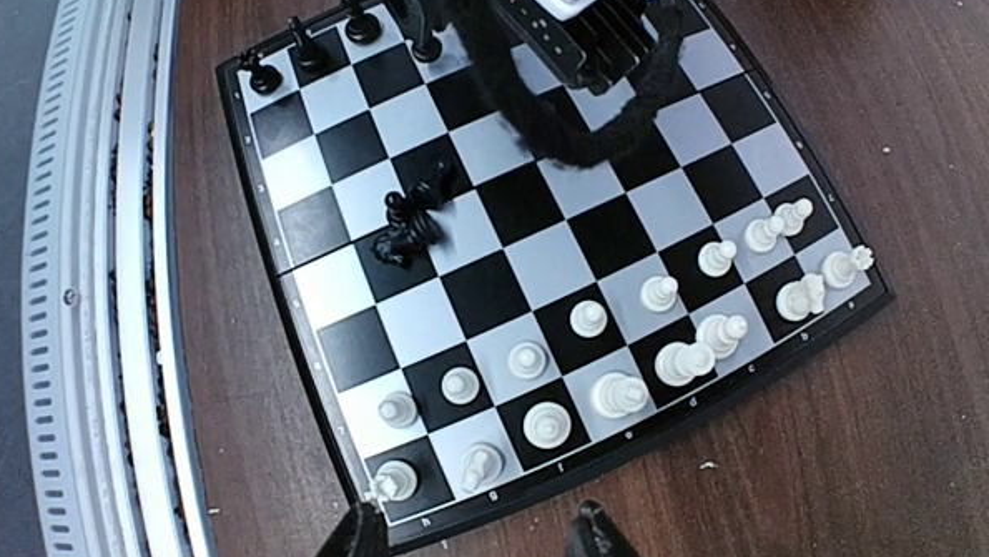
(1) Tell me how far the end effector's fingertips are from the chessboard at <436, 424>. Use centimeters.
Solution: about 14.6 cm
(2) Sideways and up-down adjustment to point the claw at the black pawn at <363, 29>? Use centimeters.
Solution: left: 5.9 cm, up: 6.8 cm
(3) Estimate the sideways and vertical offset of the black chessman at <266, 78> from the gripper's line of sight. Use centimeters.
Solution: left: 11.2 cm, up: 4.4 cm
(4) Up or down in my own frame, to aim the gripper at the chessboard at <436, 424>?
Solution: down
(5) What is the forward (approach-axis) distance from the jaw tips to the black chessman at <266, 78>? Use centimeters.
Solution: about 23.7 cm
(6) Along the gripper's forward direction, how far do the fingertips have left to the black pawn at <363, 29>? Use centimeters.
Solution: about 24.9 cm
